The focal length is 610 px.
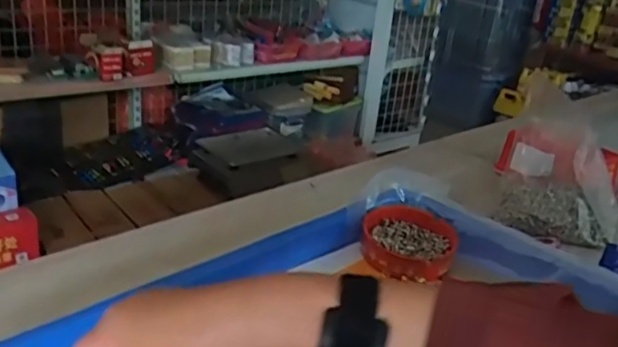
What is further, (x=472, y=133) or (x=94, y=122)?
(x=94, y=122)

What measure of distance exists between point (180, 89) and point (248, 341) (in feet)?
5.590

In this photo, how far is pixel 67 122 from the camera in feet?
5.792

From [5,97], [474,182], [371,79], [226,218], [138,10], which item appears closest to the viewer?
[226,218]

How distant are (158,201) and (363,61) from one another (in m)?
0.872

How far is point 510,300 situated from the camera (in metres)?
0.306

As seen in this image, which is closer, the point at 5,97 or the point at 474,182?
the point at 474,182

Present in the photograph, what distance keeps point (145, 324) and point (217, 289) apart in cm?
4.2

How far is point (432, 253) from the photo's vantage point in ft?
2.022

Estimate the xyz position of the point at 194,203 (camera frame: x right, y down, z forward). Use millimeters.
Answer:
(-306, 81, 1633)

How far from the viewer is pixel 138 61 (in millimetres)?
1615

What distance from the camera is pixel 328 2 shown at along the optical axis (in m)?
1.966

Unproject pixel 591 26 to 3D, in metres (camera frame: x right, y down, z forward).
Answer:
(1.016, -0.527, 2.184)

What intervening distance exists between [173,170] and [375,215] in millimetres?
1264

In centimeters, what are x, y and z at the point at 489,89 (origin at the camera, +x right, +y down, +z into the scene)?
(75.5, -35.3, 254.3)

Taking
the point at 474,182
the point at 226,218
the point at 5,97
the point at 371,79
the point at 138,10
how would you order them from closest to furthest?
the point at 226,218 → the point at 474,182 → the point at 5,97 → the point at 138,10 → the point at 371,79

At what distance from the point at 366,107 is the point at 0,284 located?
171.6 centimetres

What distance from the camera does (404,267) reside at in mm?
579

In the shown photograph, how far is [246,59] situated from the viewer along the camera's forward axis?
182.2cm

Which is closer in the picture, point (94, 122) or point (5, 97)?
point (5, 97)

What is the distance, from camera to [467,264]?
60.5 cm

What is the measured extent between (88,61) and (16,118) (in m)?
0.295

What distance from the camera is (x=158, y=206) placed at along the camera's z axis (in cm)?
158.7
